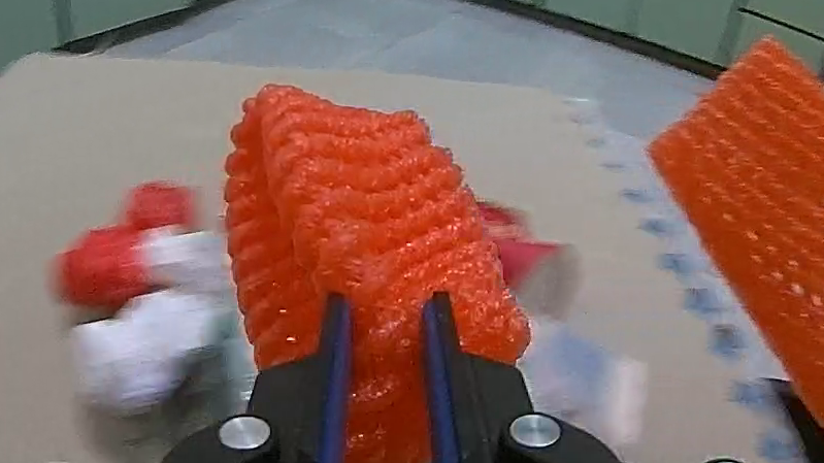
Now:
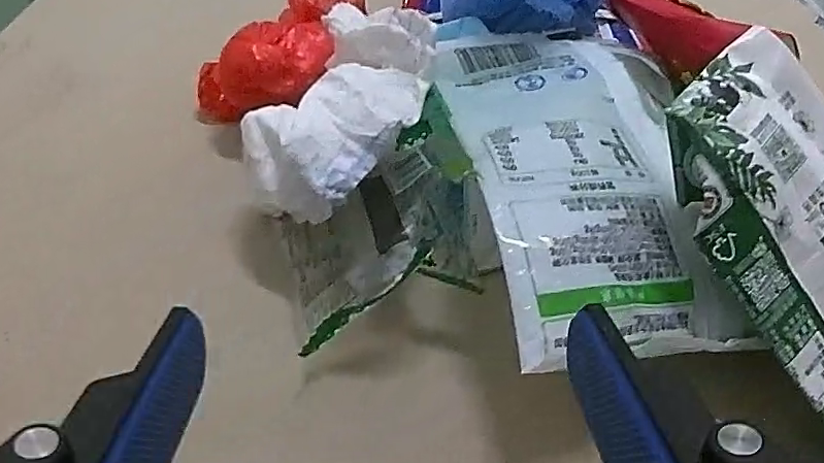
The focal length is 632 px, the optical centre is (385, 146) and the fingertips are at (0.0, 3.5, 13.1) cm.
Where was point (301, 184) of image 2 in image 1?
[115, 392]
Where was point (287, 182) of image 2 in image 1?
[106, 388]
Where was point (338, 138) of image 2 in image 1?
[138, 362]
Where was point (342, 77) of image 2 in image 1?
[148, 308]
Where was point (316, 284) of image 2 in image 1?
[139, 456]
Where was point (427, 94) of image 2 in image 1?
[219, 321]
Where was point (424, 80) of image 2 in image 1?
[218, 307]
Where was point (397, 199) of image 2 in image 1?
[198, 397]
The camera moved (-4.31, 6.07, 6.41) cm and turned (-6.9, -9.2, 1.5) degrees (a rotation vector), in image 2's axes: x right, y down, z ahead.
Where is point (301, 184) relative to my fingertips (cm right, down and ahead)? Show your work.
In image 1: (115, 392)
Lens distortion: too large to triangulate
Depth by eye ≈ 18.3 cm
Right of the camera = (x - centre x) · depth / focal length = (301 - 385) · 18.3 / 632 = -2.4 cm
Down from the camera = (y - centre y) · depth / focal length = (184 - 146) · 18.3 / 632 = 1.1 cm
From the fingertips = (right, down, depth) - fingertips = (-2.4, 1.1, 18.3) - (0.0, 3.5, 13.1) = (-2.4, -2.4, 5.2) cm
Between the fingers? no
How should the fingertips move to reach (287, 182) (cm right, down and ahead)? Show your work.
In image 1: (106, 388)
Lens distortion: too large to triangulate
Depth by eye ≈ 18.5 cm
Right of the camera = (x - centre x) · depth / focal length = (287 - 385) · 18.5 / 632 = -2.9 cm
Down from the camera = (y - centre y) · depth / focal length = (182 - 146) · 18.5 / 632 = 1.1 cm
From the fingertips = (right, down, depth) - fingertips = (-2.9, 1.1, 18.5) - (0.0, 3.5, 13.1) = (-2.9, -2.4, 5.4) cm
Between the fingers? no
